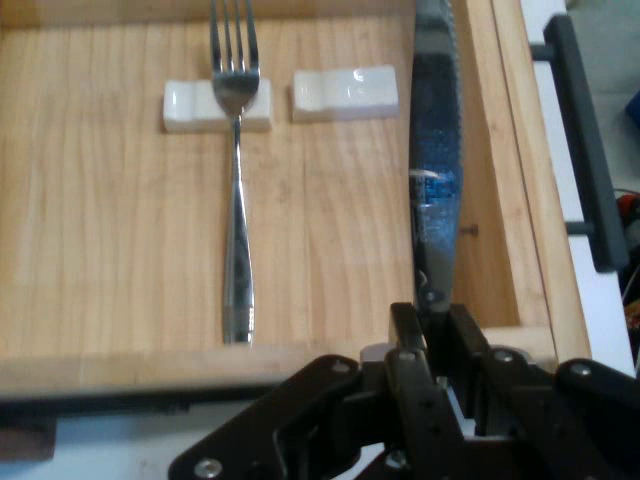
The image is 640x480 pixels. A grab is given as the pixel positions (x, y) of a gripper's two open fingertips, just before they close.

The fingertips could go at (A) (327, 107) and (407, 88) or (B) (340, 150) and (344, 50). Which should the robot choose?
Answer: B

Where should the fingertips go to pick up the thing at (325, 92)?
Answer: [[344, 66], [350, 132]]

